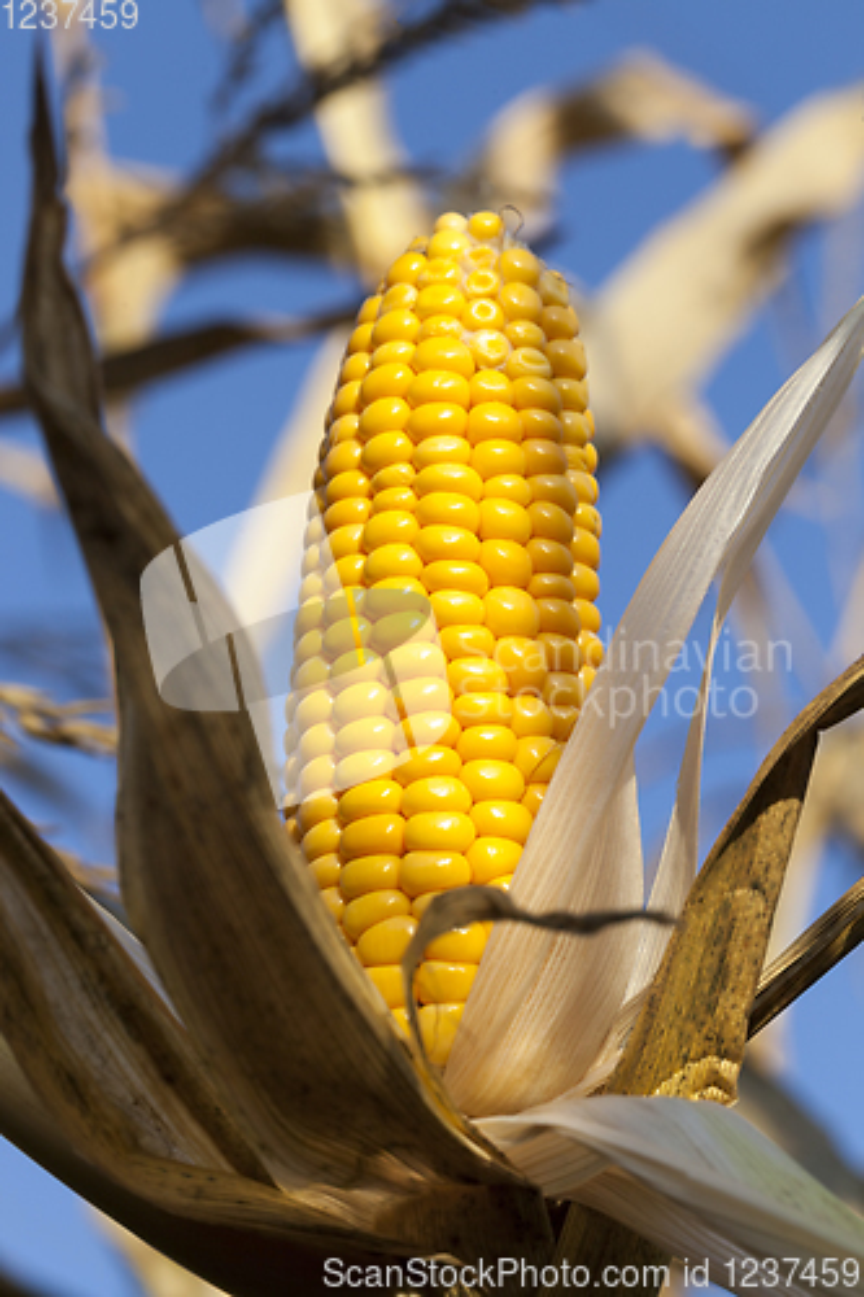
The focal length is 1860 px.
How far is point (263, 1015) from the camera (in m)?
0.31
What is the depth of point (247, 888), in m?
0.30
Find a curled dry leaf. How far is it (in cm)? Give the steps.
Pixel: (219, 828)
Endpoints: (40, 89), (351, 1178)
Apparent size = √((351 − 40)² + (1178 − 89)²) = 1133 px
Actual size ≈ 18.5 cm
Distance = focal length × actual size / apparent size = 1860 × 18.5 / 1133 = 30.4 cm
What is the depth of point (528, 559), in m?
0.40
